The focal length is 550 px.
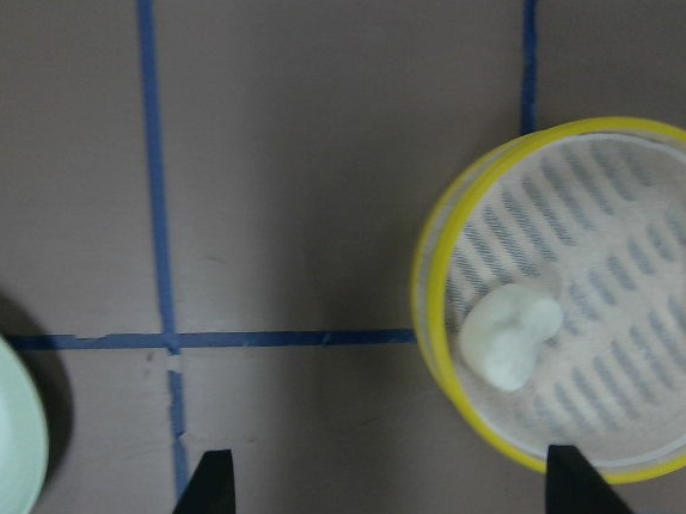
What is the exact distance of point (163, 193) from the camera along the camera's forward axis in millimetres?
368

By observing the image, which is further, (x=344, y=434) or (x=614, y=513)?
(x=344, y=434)

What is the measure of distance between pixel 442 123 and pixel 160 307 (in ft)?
0.744

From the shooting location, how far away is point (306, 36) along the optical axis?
0.362m

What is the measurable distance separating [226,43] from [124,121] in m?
0.083

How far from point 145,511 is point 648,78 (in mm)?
460

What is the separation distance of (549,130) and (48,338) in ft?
1.134

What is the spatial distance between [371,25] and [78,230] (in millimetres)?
234

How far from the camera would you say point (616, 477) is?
0.335 metres

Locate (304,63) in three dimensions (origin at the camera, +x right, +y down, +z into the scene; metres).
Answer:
(-0.025, -0.126, 0.364)

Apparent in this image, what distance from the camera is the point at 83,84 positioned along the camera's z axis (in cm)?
35.7

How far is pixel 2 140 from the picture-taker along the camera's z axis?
14.11 inches

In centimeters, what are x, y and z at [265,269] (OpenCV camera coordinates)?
(-5.2, 0.9, 37.7)

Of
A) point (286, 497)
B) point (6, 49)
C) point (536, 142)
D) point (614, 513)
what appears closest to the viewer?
point (614, 513)

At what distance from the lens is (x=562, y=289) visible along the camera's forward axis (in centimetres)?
35.9

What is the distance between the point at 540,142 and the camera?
31.1 cm

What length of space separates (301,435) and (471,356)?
13.3 centimetres

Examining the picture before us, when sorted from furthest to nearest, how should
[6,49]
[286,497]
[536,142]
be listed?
[286,497] → [6,49] → [536,142]

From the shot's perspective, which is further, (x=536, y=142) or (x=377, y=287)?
(x=377, y=287)

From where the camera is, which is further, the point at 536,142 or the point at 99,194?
the point at 99,194

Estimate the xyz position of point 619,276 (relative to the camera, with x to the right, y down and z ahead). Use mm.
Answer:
(180, 13, 359)

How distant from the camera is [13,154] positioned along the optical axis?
36.0 centimetres

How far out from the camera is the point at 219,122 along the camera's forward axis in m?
0.365
